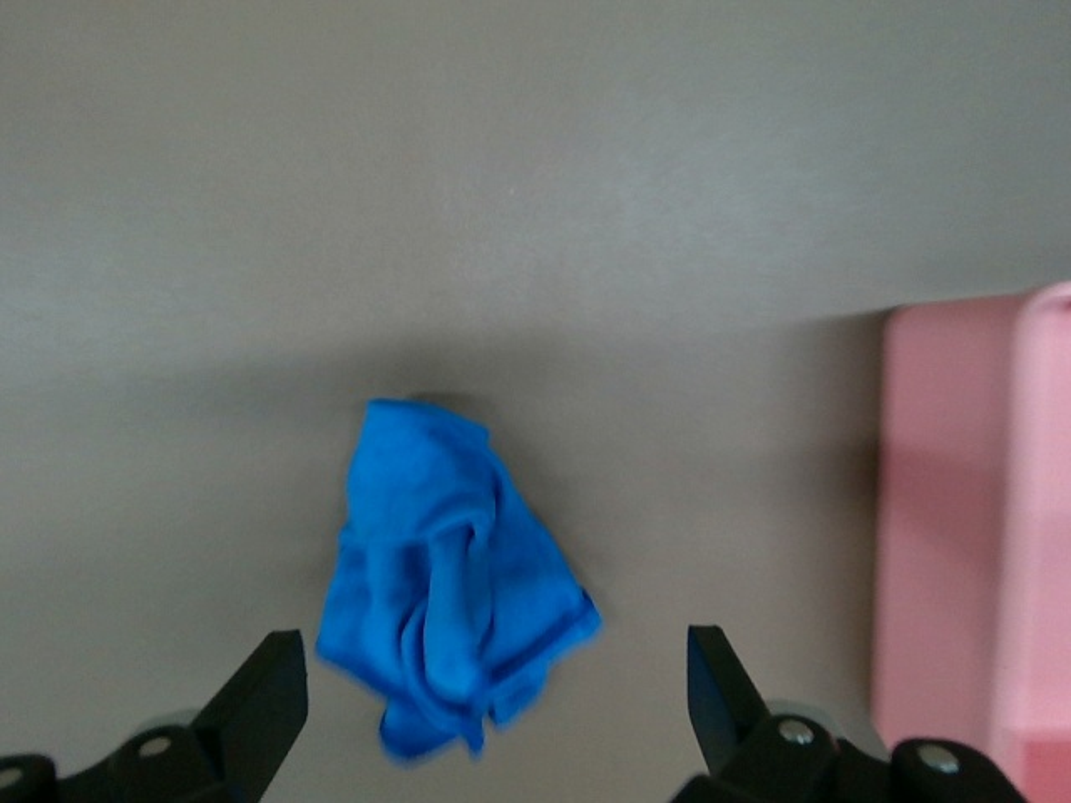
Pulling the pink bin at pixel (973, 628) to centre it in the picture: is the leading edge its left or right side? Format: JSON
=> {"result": "left"}
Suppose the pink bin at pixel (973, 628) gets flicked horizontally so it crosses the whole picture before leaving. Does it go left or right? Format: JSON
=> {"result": "left"}
